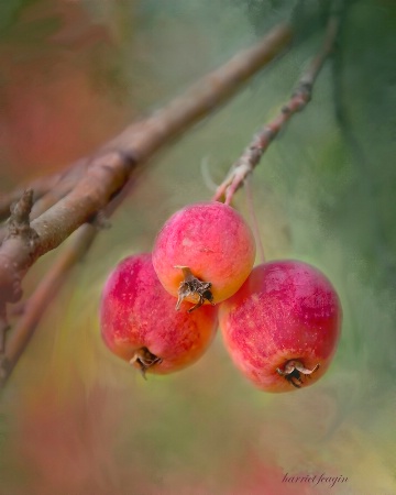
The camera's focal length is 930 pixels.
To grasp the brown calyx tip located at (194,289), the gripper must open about 0.9 centimetres.
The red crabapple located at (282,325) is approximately 2.9 centimetres in width.
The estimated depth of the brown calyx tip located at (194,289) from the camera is 20.7 centimetres.
